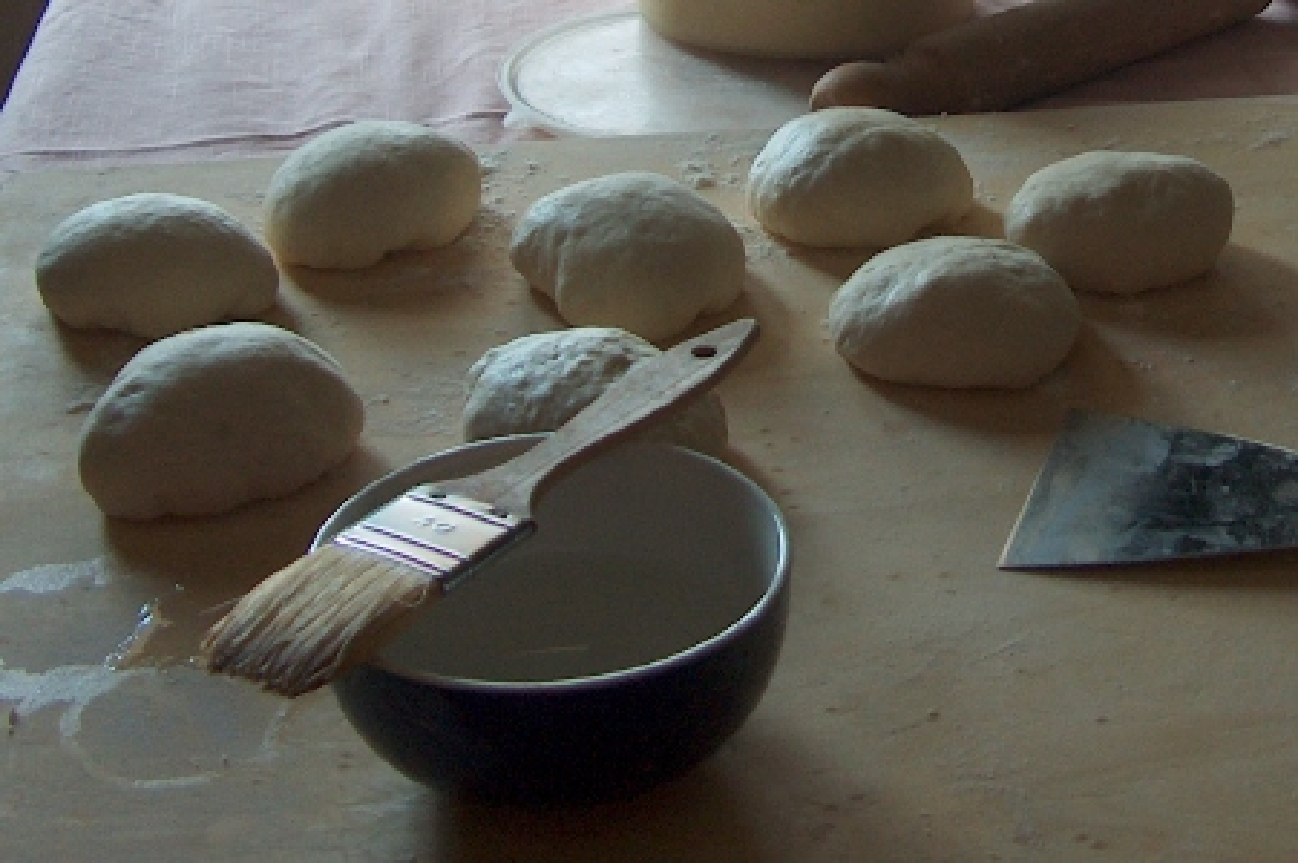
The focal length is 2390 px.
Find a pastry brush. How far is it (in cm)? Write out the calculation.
Location: (438, 533)
Edges: (214, 671), (755, 326)
Size in the image = √((755 − 214)² + (671 − 326)²) = 642 px
Real size ≈ 17.6 cm
Distance from the camera = focal length × real size / size in the image = 2390 × 17.6 / 642 = 65.5 cm
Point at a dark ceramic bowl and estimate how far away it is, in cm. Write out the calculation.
Location: (582, 634)
Edges: (369, 743), (784, 524)
Size in the image = √((784 − 369)² + (743 − 524)²) = 469 px
Real size ≈ 14.1 cm
Distance from the camera = focal length × real size / size in the image = 2390 × 14.1 / 469 = 71.9 cm
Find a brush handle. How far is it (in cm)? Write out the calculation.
Location: (611, 415)
Edges: (476, 499), (755, 326)
Size in the image = √((755 − 476)² + (499 − 326)²) = 328 px
Real size ≈ 10.0 cm
Distance from the camera = focal length × real size / size in the image = 2390 × 10.0 / 328 = 72.9 cm
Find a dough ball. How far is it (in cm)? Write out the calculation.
Location: (217, 424)
Edges: (79, 461), (349, 386)
Size in the image = √((349 − 79)² + (461 − 386)²) = 280 px
Real size ≈ 10.3 cm
Distance from the camera = focal length × real size / size in the image = 2390 × 10.3 / 280 = 87.9 cm
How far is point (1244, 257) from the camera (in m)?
1.042
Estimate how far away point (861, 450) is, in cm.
90.3
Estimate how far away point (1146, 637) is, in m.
0.788
